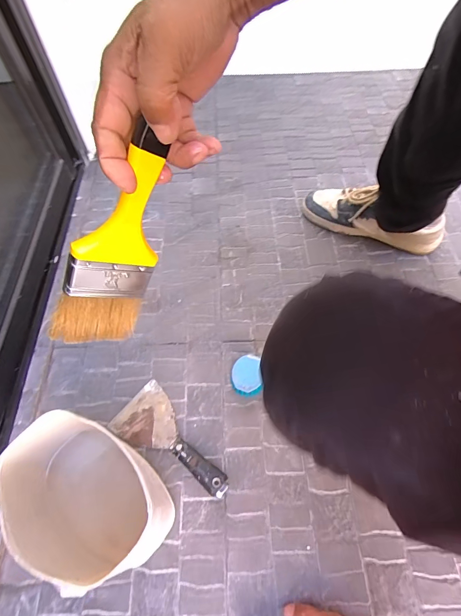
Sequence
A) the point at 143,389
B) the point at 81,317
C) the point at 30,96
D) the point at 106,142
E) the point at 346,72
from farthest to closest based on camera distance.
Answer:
the point at 346,72
the point at 30,96
the point at 143,389
the point at 81,317
the point at 106,142

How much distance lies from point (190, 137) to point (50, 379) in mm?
496

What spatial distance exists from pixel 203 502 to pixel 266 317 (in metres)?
0.322

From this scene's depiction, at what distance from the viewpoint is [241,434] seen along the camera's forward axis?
0.534 metres

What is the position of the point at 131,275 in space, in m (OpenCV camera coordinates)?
(-0.089, -0.029, 0.301)

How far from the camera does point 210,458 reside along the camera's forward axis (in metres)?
0.516

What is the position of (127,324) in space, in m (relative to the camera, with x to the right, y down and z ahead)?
(-0.103, 0.016, 0.335)

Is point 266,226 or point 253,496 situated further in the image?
point 266,226

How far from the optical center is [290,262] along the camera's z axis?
2.291 ft

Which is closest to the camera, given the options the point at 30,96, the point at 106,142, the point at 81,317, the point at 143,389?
the point at 106,142

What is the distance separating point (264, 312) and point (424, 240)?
1.167 feet

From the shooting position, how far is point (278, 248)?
2.355 ft

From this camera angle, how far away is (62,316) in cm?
29.6

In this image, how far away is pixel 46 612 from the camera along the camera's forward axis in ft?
1.421

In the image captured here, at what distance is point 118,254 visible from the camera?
0.918 feet

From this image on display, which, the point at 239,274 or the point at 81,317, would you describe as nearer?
the point at 81,317

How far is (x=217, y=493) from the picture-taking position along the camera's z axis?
0.476 meters

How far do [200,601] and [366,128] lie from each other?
1081 mm

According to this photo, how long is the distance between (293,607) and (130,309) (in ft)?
1.390

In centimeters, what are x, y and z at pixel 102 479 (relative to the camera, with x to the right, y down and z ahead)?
(-18.1, 24.2, 47.4)

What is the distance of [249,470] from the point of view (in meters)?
0.508

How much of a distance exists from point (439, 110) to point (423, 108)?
52mm

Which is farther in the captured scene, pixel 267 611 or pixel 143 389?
pixel 143 389
